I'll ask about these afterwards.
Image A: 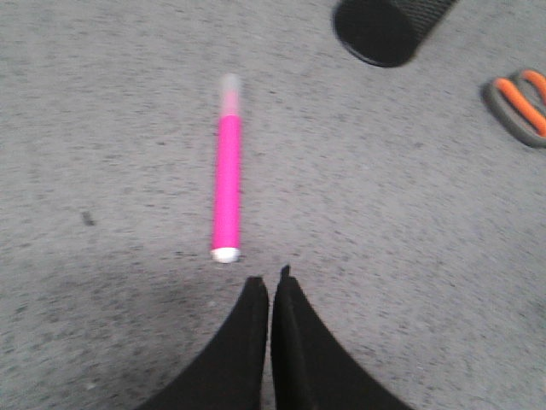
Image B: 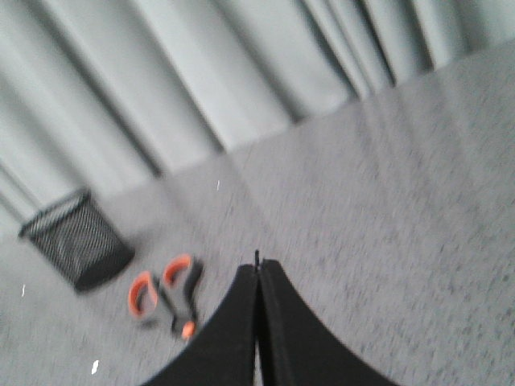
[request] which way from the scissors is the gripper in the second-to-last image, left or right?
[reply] Left.
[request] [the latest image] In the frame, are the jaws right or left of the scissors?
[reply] Right.
